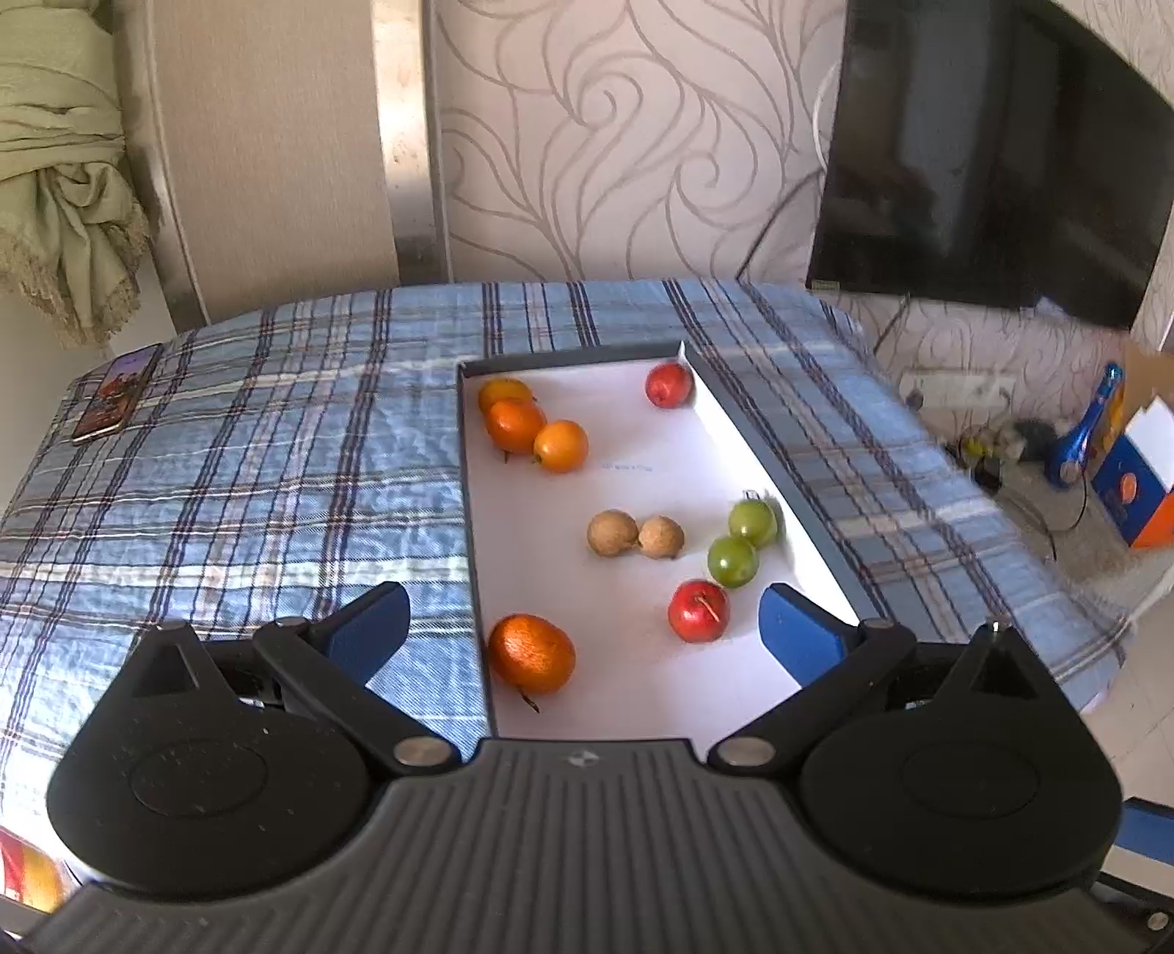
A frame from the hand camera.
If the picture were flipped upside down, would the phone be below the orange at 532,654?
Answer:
yes
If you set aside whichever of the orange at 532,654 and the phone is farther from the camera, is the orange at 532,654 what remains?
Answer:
yes
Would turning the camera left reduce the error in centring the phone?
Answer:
yes
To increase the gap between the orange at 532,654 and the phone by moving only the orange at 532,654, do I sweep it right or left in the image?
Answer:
right
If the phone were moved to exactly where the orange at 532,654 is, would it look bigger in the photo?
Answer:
yes
